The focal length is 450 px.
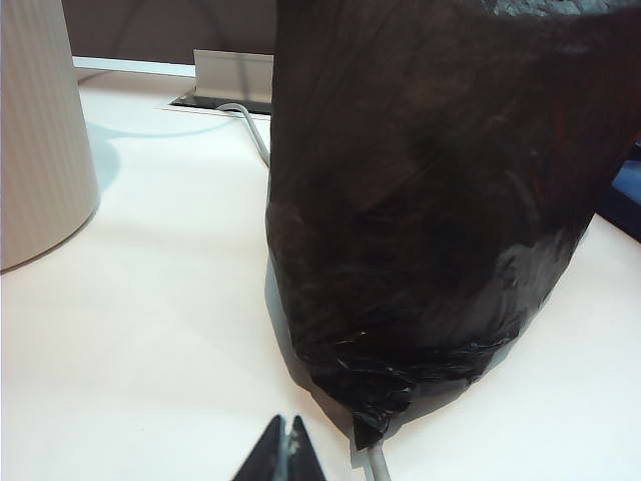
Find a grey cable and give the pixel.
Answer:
[251, 124]

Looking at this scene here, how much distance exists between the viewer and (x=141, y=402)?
0.244 meters

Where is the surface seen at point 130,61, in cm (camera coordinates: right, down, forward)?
(-32.2, -29.2, 75.5)

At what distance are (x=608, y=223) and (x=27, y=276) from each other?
0.475m

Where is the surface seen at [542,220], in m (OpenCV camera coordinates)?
(0.114, -0.010, 0.241)

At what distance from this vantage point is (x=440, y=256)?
0.221 meters

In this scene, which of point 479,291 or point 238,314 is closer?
point 479,291

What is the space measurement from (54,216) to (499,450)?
1.108 feet

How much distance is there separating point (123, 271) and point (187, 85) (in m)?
0.476

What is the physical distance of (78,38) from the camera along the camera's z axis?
0.749m

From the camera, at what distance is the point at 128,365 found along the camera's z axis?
26.3 centimetres

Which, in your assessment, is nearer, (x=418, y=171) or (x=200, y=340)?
(x=418, y=171)

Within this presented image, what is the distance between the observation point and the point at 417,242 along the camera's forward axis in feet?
0.719

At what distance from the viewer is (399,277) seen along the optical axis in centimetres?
22.3

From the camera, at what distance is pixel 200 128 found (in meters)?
0.573

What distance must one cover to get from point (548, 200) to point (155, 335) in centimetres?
24.0

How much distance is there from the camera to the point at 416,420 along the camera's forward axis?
23.7 centimetres

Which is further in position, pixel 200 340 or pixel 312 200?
pixel 200 340
